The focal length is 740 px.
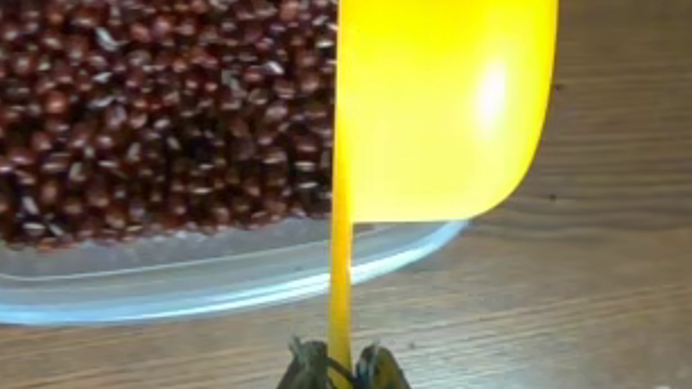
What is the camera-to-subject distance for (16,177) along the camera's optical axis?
19.7cm

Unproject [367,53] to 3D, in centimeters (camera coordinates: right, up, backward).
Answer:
(0.3, 1.9, -9.5)

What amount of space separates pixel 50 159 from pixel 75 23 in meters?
0.038

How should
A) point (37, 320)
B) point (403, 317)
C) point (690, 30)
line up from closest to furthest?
1. point (37, 320)
2. point (403, 317)
3. point (690, 30)

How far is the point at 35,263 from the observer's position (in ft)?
0.632

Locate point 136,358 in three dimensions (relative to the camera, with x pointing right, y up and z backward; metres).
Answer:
(-0.069, -0.054, -0.252)

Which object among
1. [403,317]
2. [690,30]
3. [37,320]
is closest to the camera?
[37,320]

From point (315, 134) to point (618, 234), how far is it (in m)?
0.144

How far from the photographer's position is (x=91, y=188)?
0.668 feet

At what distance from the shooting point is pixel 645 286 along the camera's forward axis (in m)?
0.301

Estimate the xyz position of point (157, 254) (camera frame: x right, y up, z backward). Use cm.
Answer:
(-5.4, -1.7, -21.3)

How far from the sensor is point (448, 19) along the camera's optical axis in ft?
0.315

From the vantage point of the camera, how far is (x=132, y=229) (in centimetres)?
20.9

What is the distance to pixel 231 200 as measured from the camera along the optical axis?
21.8 cm

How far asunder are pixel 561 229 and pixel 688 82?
0.278 feet

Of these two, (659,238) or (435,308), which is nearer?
(435,308)

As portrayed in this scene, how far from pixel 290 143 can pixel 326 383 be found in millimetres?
141

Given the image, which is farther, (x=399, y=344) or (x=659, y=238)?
(x=659, y=238)

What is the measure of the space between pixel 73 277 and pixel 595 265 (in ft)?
0.656

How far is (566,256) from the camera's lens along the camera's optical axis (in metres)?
0.291

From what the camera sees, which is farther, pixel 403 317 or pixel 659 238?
pixel 659 238

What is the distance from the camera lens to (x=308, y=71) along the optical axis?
21.7cm

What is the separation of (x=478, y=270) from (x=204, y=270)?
12.7 centimetres
